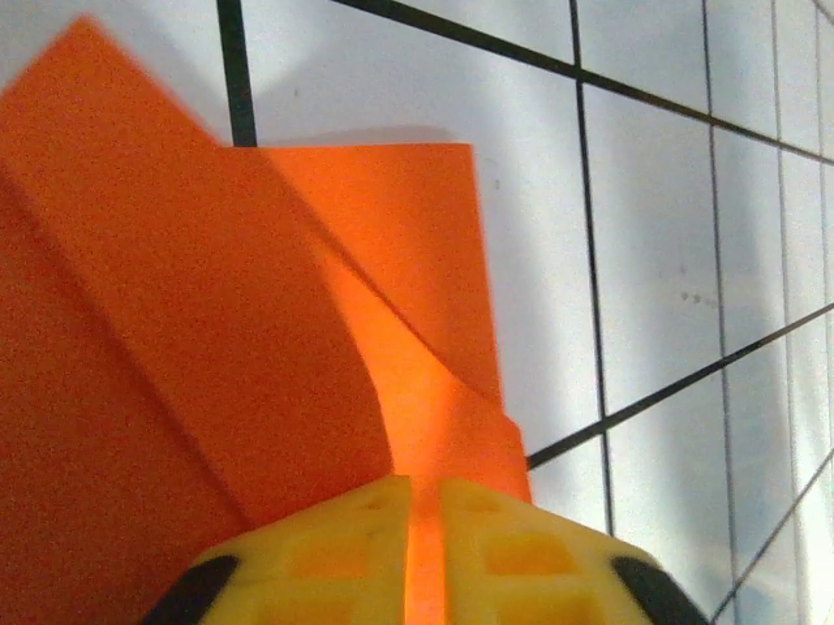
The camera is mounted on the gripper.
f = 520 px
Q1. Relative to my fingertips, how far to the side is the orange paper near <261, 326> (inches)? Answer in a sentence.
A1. Lining my fingers up with the orange paper near <261, 326> takes a sideways move of 1.0 in left.

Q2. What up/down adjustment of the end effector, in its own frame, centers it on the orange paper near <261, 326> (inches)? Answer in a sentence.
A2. The gripper's vertical error to the orange paper near <261, 326>, expressed in its own frame, is 1.4 in up.

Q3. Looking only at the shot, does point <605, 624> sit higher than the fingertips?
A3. No.

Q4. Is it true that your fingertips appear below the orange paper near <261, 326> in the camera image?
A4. Yes.

